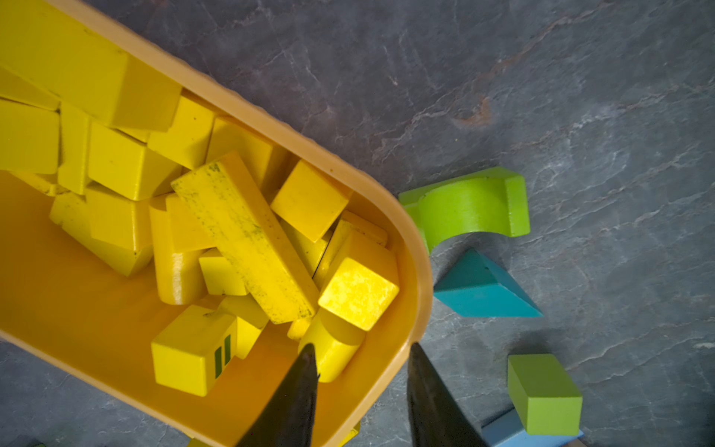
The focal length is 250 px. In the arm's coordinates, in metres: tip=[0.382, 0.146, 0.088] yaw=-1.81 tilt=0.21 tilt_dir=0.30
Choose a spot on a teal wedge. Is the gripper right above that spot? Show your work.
Teal wedge: pixel (484, 290)
Spot straight below the gripper: (367, 306)
Gap right in the image ≈ 0.059 m
Gap up in the image ≈ 0.005 m
Image right, in the arm's axes = (cos(yaw), sin(yaw)) = (cos(-1.81), sin(-1.81)) = (-0.237, -0.972)
Image up, in the arm's axes = (-sin(yaw), cos(yaw)) = (0.972, -0.237)
Move = gap right × image right + gap up × image up = 0.059 × (-0.237, -0.972) + 0.005 × (0.972, -0.237) = (-0.009, -0.059) m
Goal = tip + move = (0.382, 0.146) + (-0.009, -0.059) = (0.373, 0.087) m
Distance to move = √((-0.009)² + (-0.059)²) = 0.060 m
Lined up (within 0.02 m)? 0.060 ≥ 0.02, so no
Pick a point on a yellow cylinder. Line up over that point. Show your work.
Yellow cylinder: pixel (333, 352)
Spot straight below the gripper: (367, 306)
Gap right in the image ≈ -0.017 m
Gap up in the image ≈ -0.026 m
Image right, in the arm's axes = (cos(yaw), sin(yaw)) = (cos(-1.81), sin(-1.81)) = (-0.237, -0.972)
Image up, in the arm's axes = (-sin(yaw), cos(yaw)) = (0.972, -0.237)
Move = gap right × image right + gap up × image up = -0.017 × (-0.237, -0.972) + (-0.026) × (0.972, -0.237) = (-0.021, 0.023) m
Goal = tip + move = (0.382, 0.146) + (-0.021, 0.023) = (0.361, 0.169) m
Distance to move = √((-0.021)² + 0.023²) = 0.031 m
Lined up before moving (within 0.02 m)? 0.031 ≥ 0.02, so no
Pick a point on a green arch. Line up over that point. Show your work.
Green arch: pixel (472, 205)
Spot straight below the gripper: (367, 306)
Gap right in the image ≈ 0.054 m
Gap up in the image ≈ 0.043 m
Image right, in the arm's axes = (cos(yaw), sin(yaw)) = (cos(-1.81), sin(-1.81)) = (-0.237, -0.972)
Image up, in the arm's axes = (-sin(yaw), cos(yaw)) = (0.972, -0.237)
Move = gap right × image right + gap up × image up = 0.054 × (-0.237, -0.972) + 0.043 × (0.972, -0.237) = (0.029, -0.063) m
Goal = tip + move = (0.382, 0.146) + (0.029, -0.063) = (0.411, 0.083) m
Distance to move = √(0.029² + (-0.063)²) = 0.069 m
Lined up before moving (within 0.02 m)? 0.069 ≥ 0.02, so no
